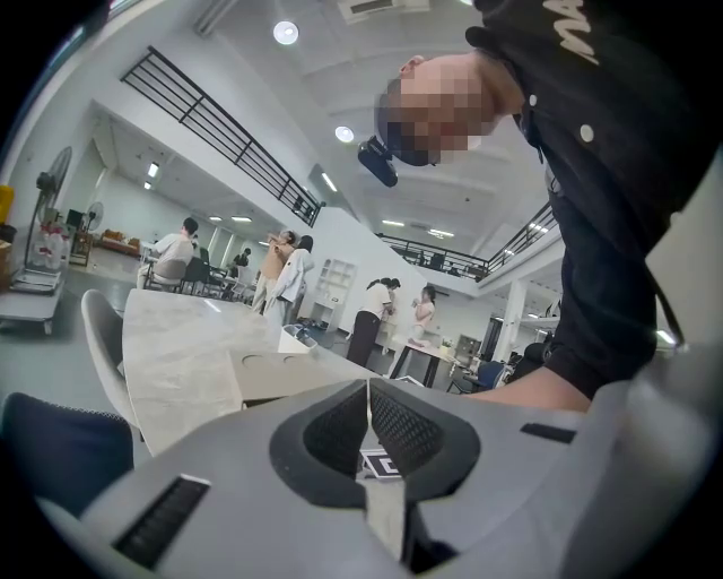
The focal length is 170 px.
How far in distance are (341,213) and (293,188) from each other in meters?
1.75

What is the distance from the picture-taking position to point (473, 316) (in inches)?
236.81

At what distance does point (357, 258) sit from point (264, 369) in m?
4.62

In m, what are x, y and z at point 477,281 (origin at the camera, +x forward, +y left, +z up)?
(5.623, -4.259, 0.384)

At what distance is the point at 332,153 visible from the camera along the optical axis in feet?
17.18

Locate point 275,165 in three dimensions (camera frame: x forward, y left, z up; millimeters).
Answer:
(3772, 2418, 3481)

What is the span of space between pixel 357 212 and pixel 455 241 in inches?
212.91

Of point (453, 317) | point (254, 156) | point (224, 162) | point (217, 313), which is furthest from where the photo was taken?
point (453, 317)

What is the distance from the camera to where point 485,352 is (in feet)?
19.74

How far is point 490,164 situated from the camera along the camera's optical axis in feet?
12.40

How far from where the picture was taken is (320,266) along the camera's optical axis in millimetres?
5065

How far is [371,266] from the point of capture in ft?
15.44

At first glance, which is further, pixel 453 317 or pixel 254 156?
pixel 453 317

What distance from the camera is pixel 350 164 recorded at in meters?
6.25

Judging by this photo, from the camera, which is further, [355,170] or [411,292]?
[355,170]

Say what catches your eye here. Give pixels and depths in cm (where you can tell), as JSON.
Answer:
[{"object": "box", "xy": [282, 370], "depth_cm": 39.4}, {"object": "hall", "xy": [282, 266]}]

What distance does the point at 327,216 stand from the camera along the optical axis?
5.43 m

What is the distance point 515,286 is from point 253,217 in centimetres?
736.0
